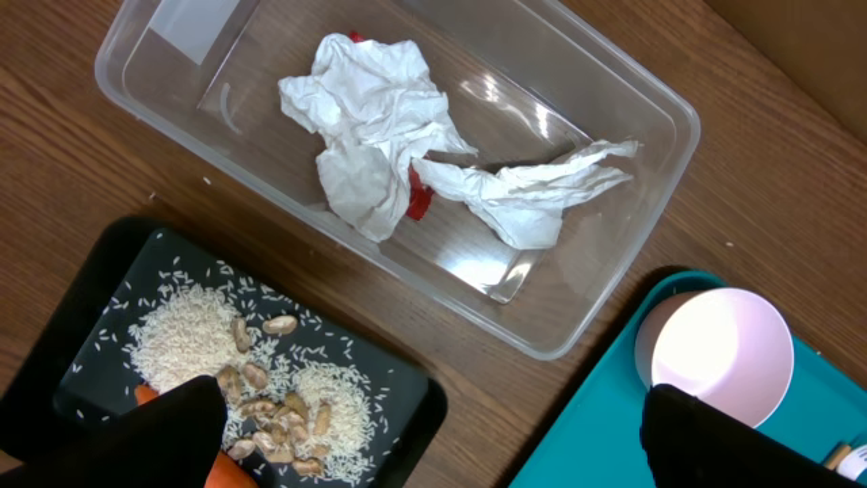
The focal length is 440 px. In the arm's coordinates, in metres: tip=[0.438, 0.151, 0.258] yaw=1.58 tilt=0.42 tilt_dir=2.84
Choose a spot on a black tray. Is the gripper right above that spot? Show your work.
Black tray: at (76, 378)
Going straight down, the gripper lands at: (391, 272)
Offset right in the picture ≈ -0.236 m
Offset up in the picture ≈ -0.082 m
Picture right, in the arm's axes = (cos(yaw), sin(yaw)) = (cos(1.58), sin(1.58)) = (-0.009, 1.000)
Picture up, in the arm's axes = (-sin(yaw), cos(yaw)) = (-1.000, -0.009)
Move = offset right · picture right + offset up · picture up = -0.236 · (-0.009, 1.000) + (-0.082) · (-1.000, -0.009) = (0.084, -0.235) m
New position = tip + move = (0.438, 0.151) + (0.084, -0.235) = (0.522, -0.084) m
Length of the move = √(0.084² + (-0.235)²) = 0.250 m
Lined up (within 0.02 m)? 0.250 ≥ 0.02, so no
